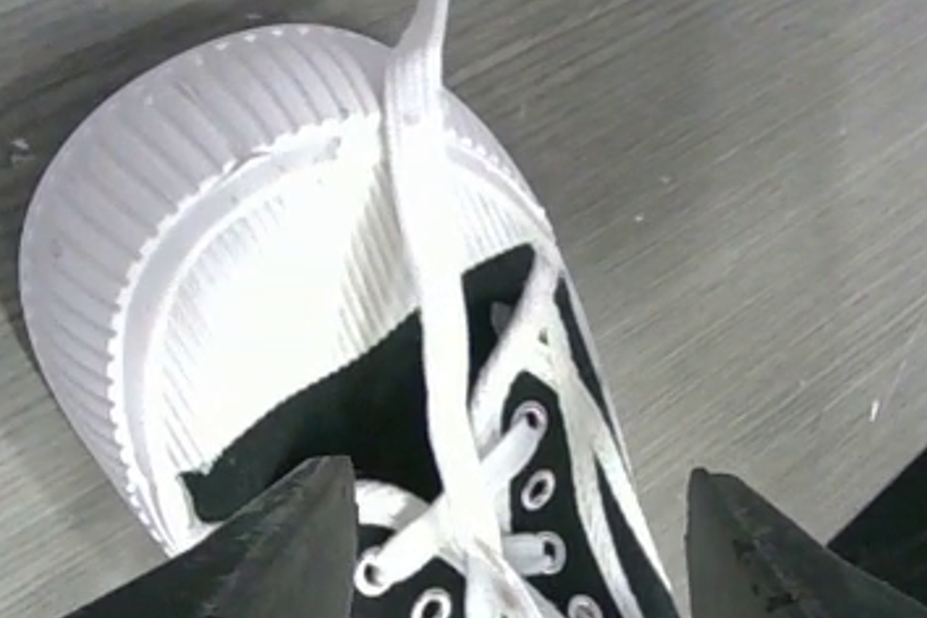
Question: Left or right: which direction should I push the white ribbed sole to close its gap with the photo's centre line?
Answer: right

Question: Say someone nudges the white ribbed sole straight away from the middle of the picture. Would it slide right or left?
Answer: left

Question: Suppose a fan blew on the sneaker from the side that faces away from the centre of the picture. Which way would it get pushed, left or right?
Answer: right

